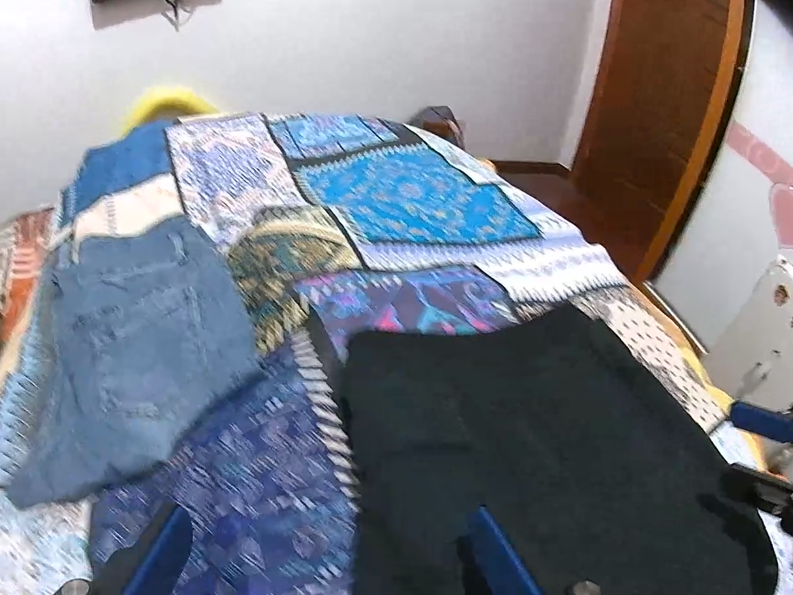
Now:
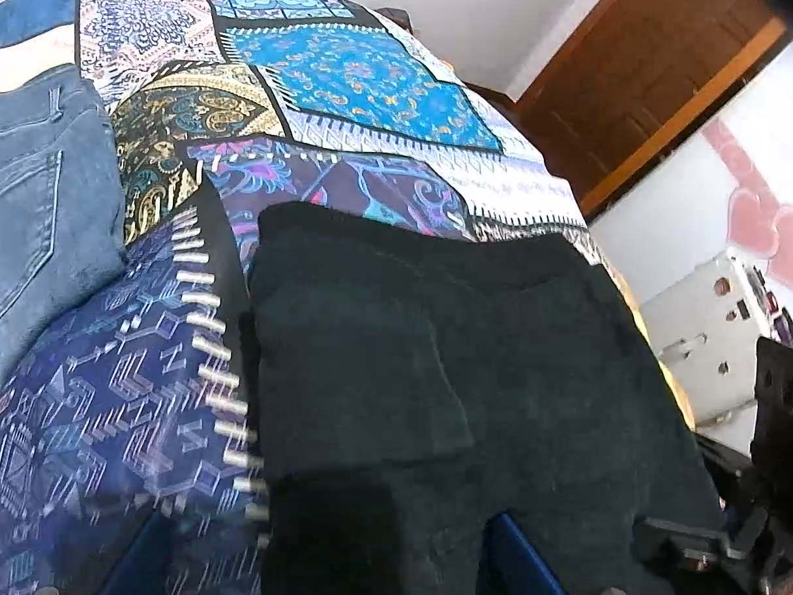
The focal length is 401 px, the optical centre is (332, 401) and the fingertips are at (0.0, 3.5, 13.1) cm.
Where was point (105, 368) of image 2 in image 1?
[260, 432]
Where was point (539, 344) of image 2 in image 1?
[547, 397]
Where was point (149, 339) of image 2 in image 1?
[289, 414]
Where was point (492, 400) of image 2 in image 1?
[504, 445]
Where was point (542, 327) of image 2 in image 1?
[550, 383]
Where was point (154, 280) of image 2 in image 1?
[286, 378]
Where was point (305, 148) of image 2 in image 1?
[378, 274]
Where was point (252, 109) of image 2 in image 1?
[334, 248]
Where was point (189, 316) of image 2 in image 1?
[312, 398]
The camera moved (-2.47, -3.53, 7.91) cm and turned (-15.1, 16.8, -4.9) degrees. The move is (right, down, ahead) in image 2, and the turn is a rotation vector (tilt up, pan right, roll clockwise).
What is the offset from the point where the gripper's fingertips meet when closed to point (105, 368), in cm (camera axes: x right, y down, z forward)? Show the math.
Same point in image 1: (260, 432)
Lens distortion: large, but it has little effect on this depth
Without the rotation = (260, 432) rotated by (15.1, -16.8, 4.9) degrees = (127, 310)
Disparity in y = 310 - 368 = -58 px
Pixels from centre = 310 - 401 = -91 px
Depth = (focal length · move down - pixels from centre · move ahead) / disparity = (401 · (-3.53) - (-91) · 7.91) / (-58) = (-1415.53 - (-719.81)) / (-58) = -695.72 / (-58) = 12.0 cm
Right of the camera ≈ -7.6 cm
Down from the camera ≈ -1.1 cm
Offset = (right, down, depth) - fingertips = (-7.6, -1.1, 12.0) - (0.0, 3.5, 13.1) = (-7.6, -4.6, -1.1) cm
Is that point where the fingertips would close? no
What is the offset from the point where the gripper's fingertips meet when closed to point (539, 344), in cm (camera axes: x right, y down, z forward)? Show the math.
Same point in image 1: (547, 397)
Lens distortion: large, but it has little effect on this depth
Without the rotation = (547, 397) rotated by (15.1, -16.8, 4.9) degrees = (421, 307)
Disparity in x = 421 - 539 = -118 px
Pixels from centre = 421 - 332 = 89 px
Depth = (focal length · move right - pixels from centre · move ahead) / disparity = (401 · (-2.47) - 89 · 7.91) / (-118) = (-990.47 - 703.99) / (-118) = -1694.46 / (-118) = 14.4 cm
Right of the camera ≈ 8.3 cm
Down from the camera ≈ -2.3 cm
Offset = (right, down, depth) - fingertips = (8.3, -2.3, 14.4) - (0.0, 3.5, 13.1) = (8.3, -5.8, 1.3) cm
Is that point where the fingertips would close? no
